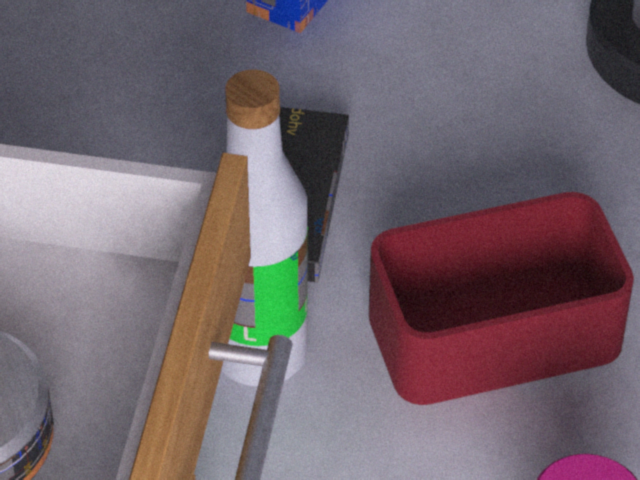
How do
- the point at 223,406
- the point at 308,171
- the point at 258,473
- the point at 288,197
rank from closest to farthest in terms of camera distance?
the point at 258,473
the point at 288,197
the point at 223,406
the point at 308,171

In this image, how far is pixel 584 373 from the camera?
1366mm

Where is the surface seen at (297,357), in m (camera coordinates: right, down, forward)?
(-0.014, 0.073, 1.356)

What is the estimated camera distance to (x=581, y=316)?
4.346ft

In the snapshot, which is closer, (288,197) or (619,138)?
(288,197)

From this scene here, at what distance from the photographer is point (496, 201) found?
1.461 meters

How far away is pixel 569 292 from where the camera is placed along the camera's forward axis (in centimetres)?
140.5

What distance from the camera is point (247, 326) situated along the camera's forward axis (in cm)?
131.5

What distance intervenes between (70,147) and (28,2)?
0.151 meters

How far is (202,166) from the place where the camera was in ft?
4.860

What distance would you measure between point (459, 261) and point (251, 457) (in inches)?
18.93

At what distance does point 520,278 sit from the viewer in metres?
1.413

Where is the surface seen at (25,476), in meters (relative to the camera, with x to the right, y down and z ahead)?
(-0.130, 0.104, 0.964)

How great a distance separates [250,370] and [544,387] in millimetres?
183

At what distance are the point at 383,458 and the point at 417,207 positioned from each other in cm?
20.6

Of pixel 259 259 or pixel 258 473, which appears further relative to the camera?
pixel 259 259

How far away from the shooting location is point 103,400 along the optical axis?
1004 mm
